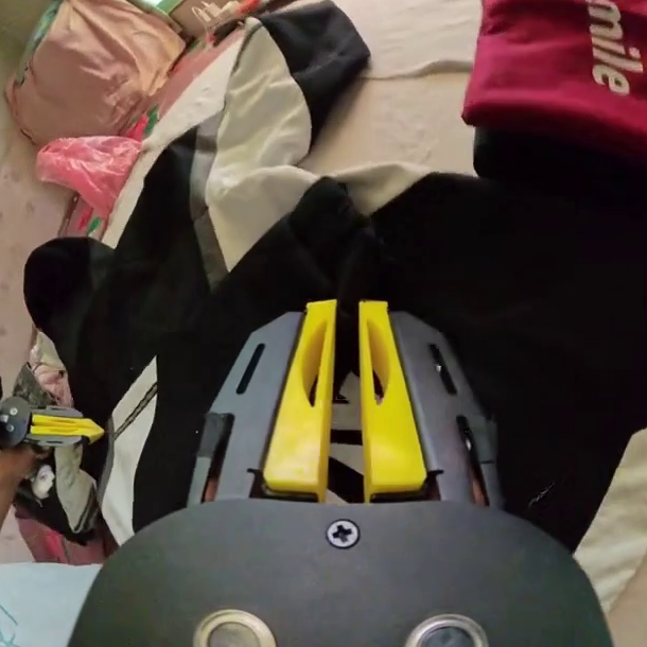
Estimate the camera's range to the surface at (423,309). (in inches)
7.8
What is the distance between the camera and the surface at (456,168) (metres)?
0.220
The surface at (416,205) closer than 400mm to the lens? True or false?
true
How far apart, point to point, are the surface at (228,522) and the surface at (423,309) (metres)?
0.180
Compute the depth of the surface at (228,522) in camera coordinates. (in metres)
0.048
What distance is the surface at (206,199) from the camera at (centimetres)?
31.6
